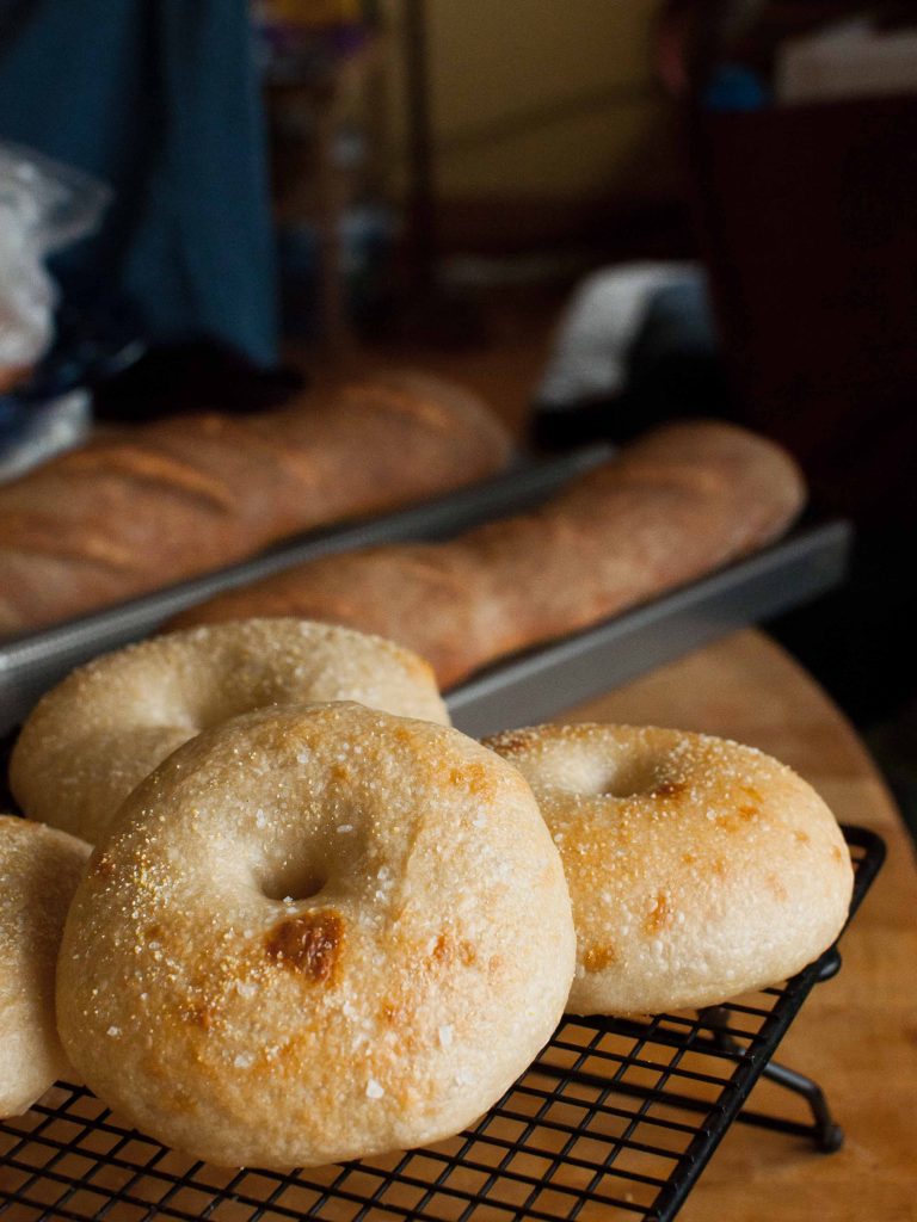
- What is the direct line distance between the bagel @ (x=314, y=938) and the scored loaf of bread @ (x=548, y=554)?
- 31.2cm
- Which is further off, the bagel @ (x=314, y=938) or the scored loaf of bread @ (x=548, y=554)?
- the scored loaf of bread
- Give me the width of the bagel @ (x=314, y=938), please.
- 11.1cm
